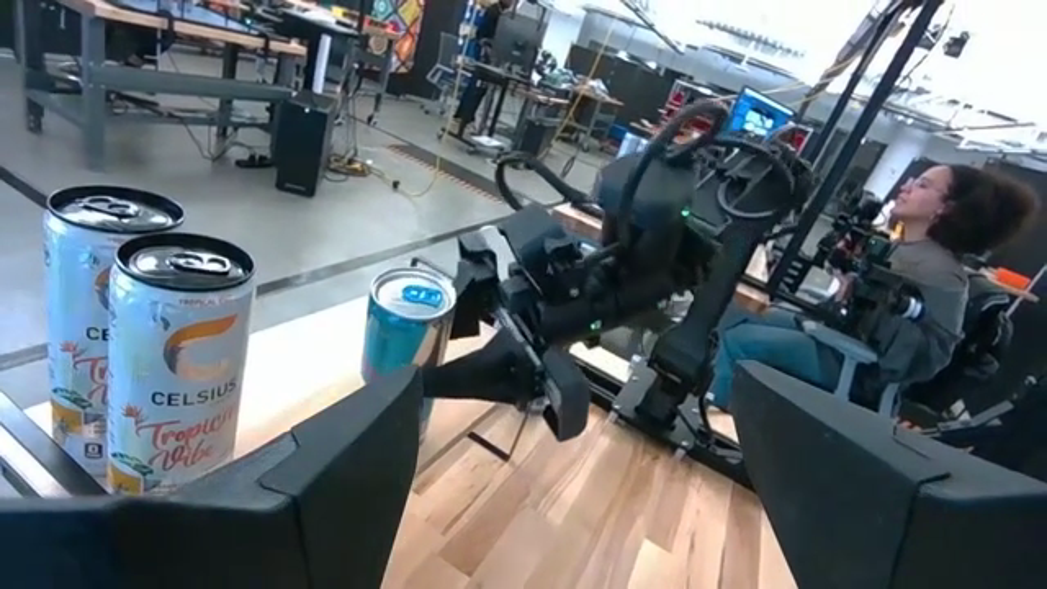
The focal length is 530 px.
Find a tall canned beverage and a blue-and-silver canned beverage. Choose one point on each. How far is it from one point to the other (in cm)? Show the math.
Tall canned beverage: pixel (95, 215), depth ≈ 24.5 cm
Blue-and-silver canned beverage: pixel (413, 292), depth ≈ 35.0 cm
Gap in the image plane ≈ 13.1 cm
Depth gap = 35.0 - 24.5 = 10.5 cm
Total distance = √(gap in the image plane² + depth gap²) = √(13.1² + 10.5²) = 16.8 cm
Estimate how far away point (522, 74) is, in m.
5.207
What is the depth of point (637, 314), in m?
0.394
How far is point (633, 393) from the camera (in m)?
0.850
